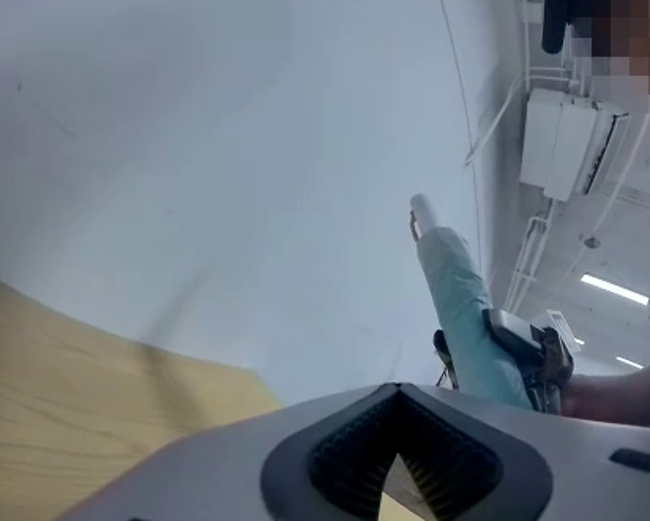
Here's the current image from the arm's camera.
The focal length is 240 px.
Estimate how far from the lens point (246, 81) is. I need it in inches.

About 16 inches from the camera.

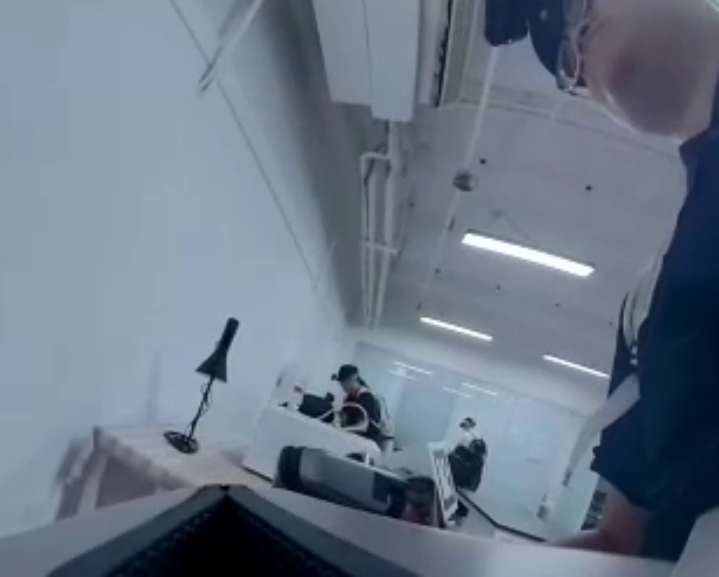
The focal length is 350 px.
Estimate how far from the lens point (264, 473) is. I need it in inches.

About 43 inches from the camera.

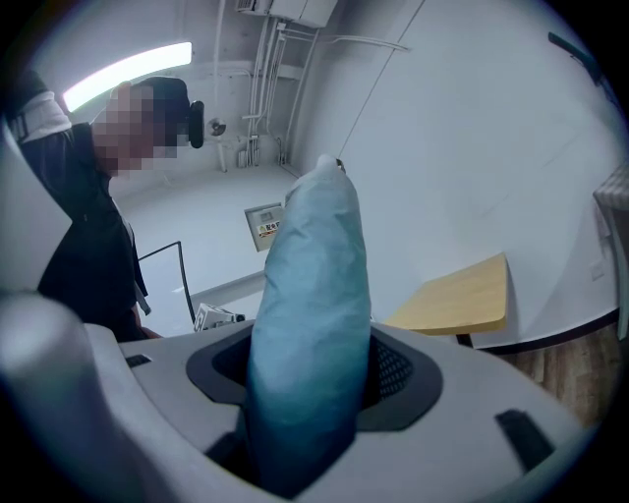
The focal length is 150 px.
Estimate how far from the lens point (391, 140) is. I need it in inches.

About 34 inches from the camera.

